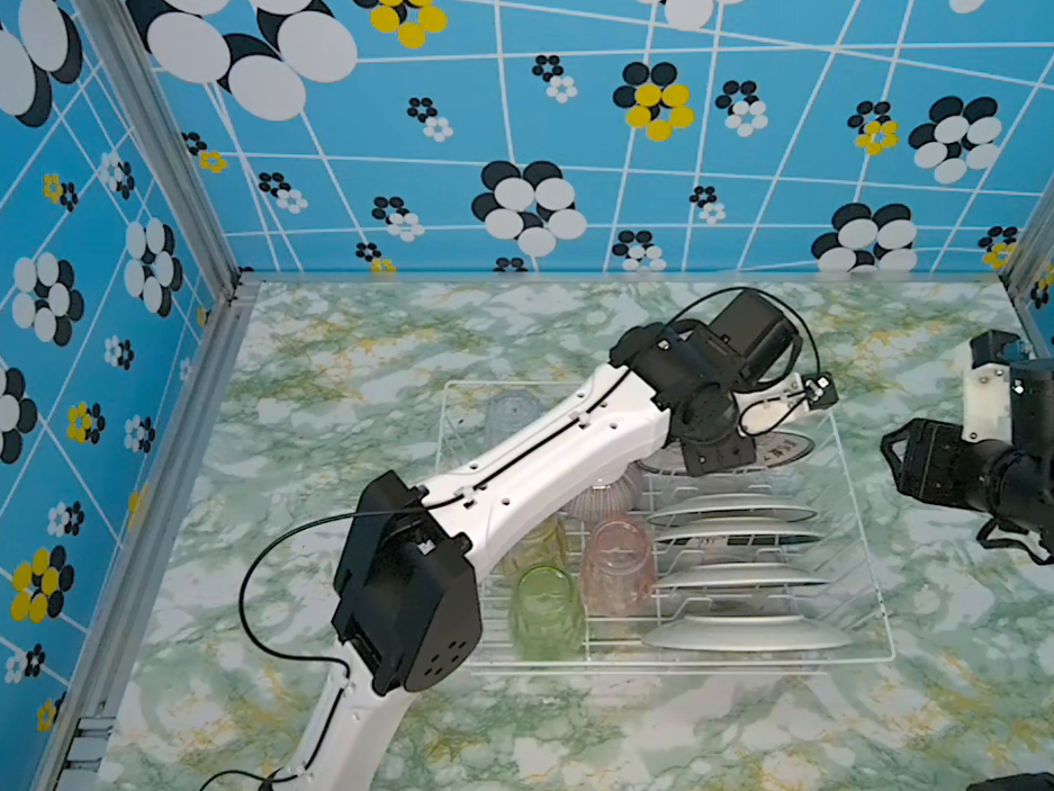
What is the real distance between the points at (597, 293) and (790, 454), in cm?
38.9
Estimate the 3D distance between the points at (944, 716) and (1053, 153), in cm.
72.9
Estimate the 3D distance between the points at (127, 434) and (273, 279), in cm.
32.1
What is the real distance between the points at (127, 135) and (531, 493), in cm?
79.1
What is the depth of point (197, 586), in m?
0.933
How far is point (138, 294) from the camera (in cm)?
104.5
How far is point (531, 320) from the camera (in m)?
1.183
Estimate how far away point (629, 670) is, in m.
0.867
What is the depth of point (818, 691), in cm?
85.2
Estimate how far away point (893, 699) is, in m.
0.851
